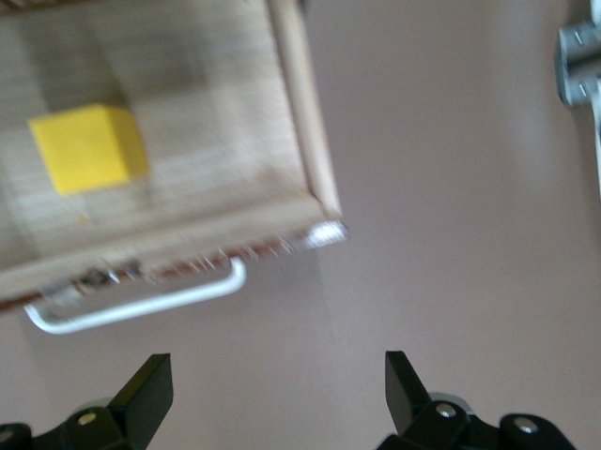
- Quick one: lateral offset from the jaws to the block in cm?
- Left by 13.0 cm.
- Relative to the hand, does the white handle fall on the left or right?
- Left.
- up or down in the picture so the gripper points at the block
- Up.
